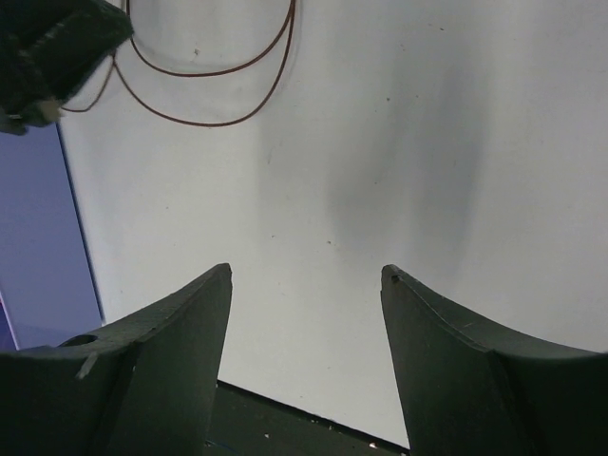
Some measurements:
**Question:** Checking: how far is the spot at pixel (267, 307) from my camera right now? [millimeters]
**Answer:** 263 mm.

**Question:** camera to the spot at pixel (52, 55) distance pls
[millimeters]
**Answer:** 169 mm.

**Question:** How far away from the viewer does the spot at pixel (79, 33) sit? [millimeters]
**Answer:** 177 mm.

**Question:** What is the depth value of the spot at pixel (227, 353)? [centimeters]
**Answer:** 29.3 cm.

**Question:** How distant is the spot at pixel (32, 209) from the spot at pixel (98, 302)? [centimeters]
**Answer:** 10.6 cm.

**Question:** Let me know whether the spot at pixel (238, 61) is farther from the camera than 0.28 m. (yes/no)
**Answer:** No.

